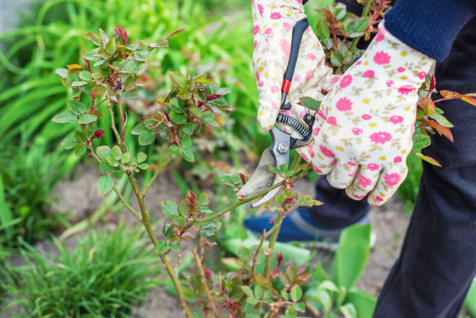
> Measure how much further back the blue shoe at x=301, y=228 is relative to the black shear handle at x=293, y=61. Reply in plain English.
17.5 inches behind.
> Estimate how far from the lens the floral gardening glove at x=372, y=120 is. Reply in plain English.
Somewhere near 23.6 inches.
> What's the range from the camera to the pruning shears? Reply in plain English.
Around 25.8 inches.
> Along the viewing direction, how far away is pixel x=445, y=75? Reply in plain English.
I'd say 28.2 inches.
